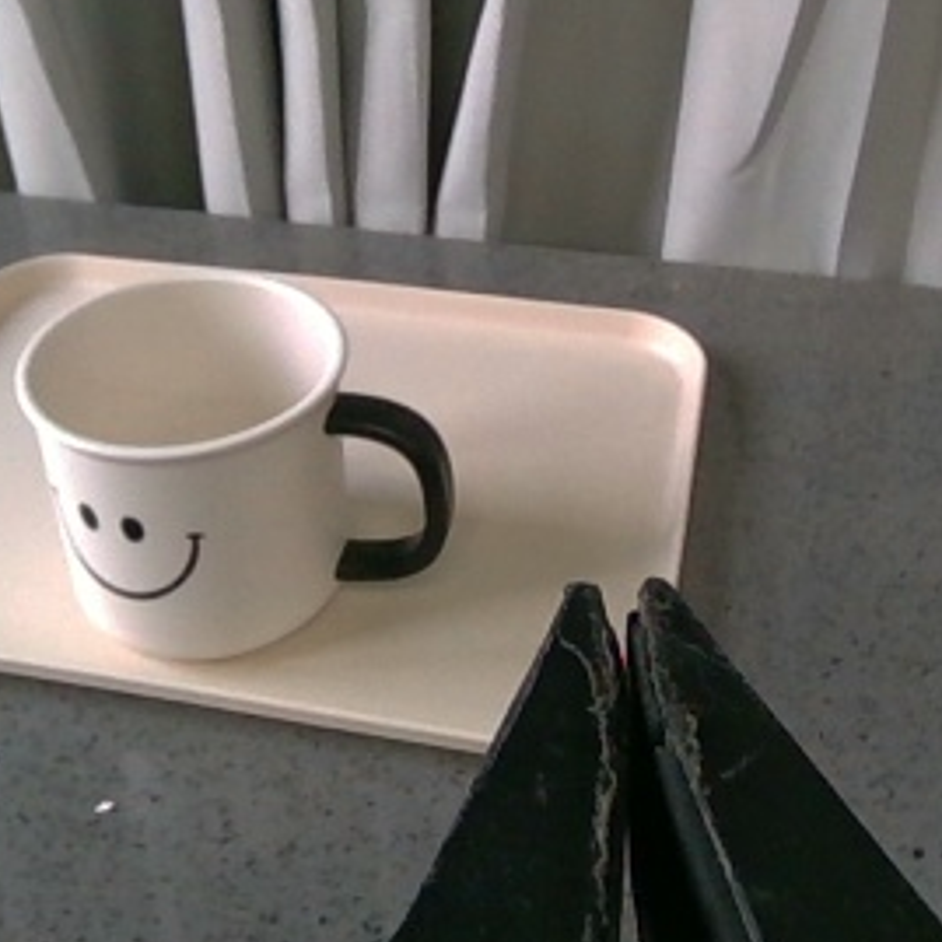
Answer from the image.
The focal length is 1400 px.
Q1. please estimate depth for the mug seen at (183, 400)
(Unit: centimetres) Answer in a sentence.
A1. The distance from the camera to the mug seen at (183, 400) is 46.5 centimetres.

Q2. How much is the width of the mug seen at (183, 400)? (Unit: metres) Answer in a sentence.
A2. The width across the mug seen at (183, 400) works out to 0.104 metres.

